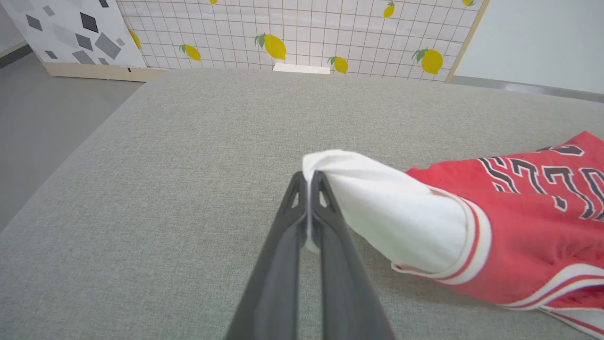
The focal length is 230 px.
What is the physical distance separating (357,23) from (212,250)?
859 mm

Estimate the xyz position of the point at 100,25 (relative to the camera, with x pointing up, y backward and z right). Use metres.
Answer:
(0.546, -0.877, -0.800)

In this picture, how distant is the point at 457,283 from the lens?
0.429 ft

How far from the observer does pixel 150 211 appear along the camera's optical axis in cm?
22.2

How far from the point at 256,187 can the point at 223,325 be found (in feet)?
0.390

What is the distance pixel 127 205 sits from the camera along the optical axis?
8.96 inches

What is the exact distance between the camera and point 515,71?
1.019 m

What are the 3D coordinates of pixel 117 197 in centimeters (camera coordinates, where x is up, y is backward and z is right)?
(-3.7, -23.3, -19.0)

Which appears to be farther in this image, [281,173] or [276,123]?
[276,123]

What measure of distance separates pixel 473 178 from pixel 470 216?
0.100 metres

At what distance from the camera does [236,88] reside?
1.232 ft

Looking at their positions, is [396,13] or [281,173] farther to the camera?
[396,13]

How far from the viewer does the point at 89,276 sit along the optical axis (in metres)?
0.184

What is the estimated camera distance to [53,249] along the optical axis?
0.652ft

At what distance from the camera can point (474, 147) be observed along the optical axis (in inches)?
11.20

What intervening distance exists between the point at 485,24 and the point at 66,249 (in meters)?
1.349

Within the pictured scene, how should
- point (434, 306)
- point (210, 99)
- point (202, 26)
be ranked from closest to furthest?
point (434, 306)
point (210, 99)
point (202, 26)
